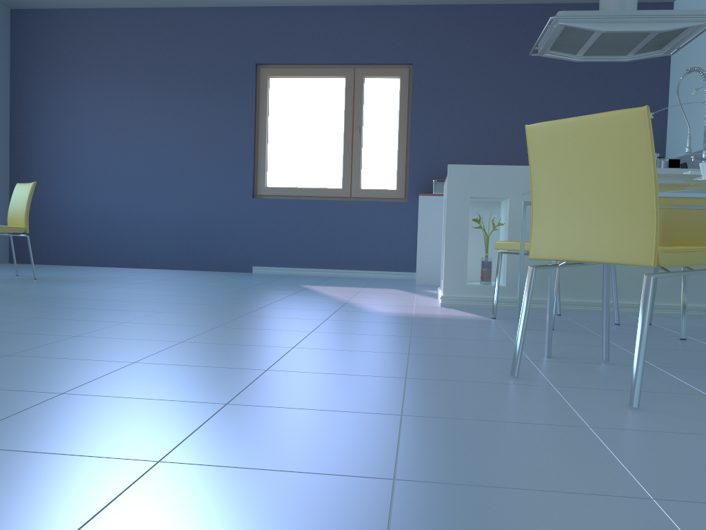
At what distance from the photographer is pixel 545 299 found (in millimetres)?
3394

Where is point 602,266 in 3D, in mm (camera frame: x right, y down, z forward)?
(797, 5, 1950)

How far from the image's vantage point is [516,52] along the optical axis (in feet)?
18.0

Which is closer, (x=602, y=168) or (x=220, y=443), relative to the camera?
(x=220, y=443)

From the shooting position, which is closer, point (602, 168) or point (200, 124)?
point (602, 168)

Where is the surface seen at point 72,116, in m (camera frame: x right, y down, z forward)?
(-2.74, -1.45, 5.98)

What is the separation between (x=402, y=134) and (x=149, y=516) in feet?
16.9

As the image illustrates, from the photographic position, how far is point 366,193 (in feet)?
18.8

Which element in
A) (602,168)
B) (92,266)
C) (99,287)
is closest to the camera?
(602,168)

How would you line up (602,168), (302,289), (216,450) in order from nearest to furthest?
(216,450) < (602,168) < (302,289)

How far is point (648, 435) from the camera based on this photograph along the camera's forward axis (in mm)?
1232

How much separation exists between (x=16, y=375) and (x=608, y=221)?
1537mm

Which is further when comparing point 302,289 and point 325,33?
point 325,33

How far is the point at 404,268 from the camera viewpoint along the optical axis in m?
5.68

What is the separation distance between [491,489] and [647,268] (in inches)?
110

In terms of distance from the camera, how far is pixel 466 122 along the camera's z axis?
18.2ft

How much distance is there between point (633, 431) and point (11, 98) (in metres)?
6.52

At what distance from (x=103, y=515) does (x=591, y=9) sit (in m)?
5.80

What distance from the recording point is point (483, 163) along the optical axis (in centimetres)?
556

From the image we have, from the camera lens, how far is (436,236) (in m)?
5.04

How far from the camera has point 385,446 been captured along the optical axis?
3.66 feet

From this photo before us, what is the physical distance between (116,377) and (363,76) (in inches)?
183

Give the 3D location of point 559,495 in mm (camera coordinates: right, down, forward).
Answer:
(313, 348, 925)
